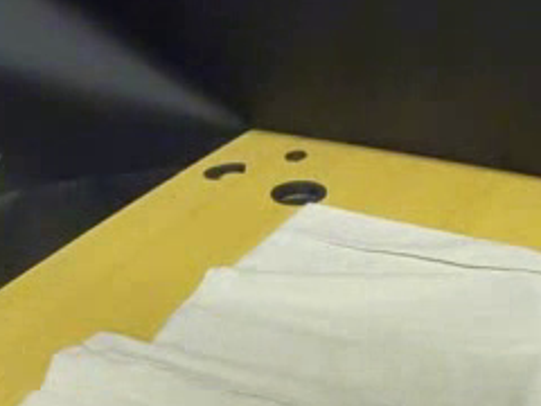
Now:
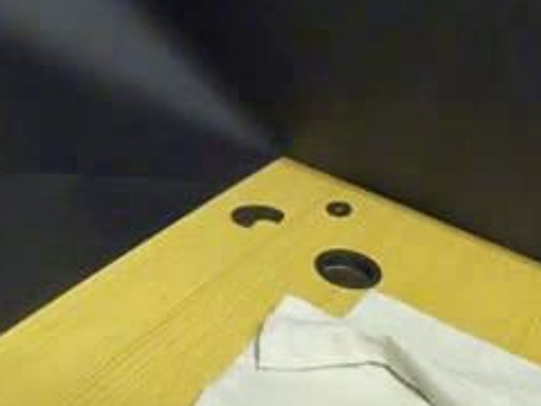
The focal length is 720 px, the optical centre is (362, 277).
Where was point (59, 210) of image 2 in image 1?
[83, 208]
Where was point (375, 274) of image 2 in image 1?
[321, 193]
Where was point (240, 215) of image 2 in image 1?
[210, 173]
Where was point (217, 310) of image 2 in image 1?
[184, 242]
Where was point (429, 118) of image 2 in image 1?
[338, 62]
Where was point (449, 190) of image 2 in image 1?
[377, 119]
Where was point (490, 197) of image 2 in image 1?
[408, 116]
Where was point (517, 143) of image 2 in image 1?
[409, 64]
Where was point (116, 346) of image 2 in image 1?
[108, 267]
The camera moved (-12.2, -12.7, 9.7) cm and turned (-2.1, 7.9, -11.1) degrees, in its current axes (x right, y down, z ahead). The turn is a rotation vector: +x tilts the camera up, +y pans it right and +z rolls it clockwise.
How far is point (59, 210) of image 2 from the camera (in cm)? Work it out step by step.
In image 1: (83, 208)
Lens distortion: too large to triangulate
Estimated depth ≈ 70.1 cm
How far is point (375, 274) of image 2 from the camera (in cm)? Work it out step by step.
In image 1: (321, 193)
Lens distortion: too large to triangulate
Estimated depth ≈ 57.5 cm
